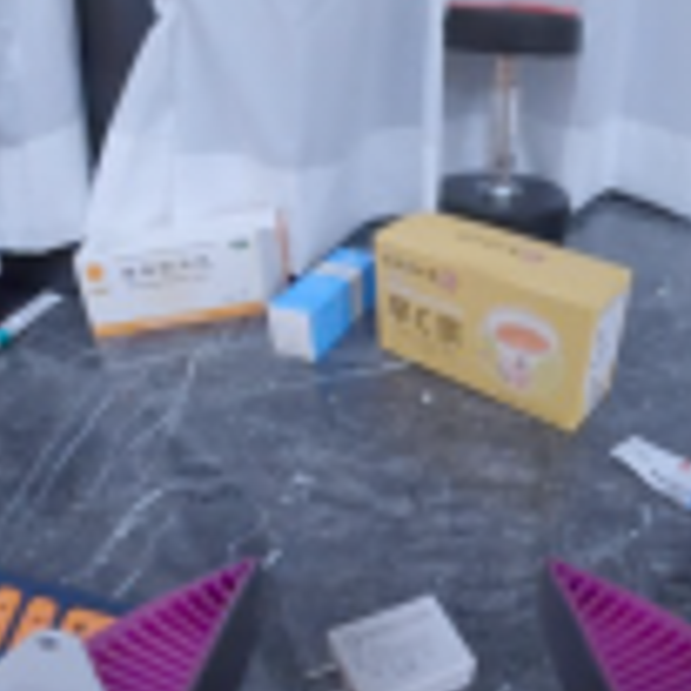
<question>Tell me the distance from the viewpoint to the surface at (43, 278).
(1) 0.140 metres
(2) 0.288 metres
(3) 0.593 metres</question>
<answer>(3)</answer>
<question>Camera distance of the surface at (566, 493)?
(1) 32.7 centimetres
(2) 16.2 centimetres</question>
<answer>(1)</answer>
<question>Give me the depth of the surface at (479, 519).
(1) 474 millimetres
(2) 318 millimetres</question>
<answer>(2)</answer>
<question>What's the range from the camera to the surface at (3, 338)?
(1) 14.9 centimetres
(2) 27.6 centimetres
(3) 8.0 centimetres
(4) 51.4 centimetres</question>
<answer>(4)</answer>
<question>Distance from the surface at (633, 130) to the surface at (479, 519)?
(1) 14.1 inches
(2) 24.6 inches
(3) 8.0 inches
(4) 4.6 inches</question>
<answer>(2)</answer>
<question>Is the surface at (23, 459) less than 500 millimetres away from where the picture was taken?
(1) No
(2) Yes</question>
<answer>(2)</answer>
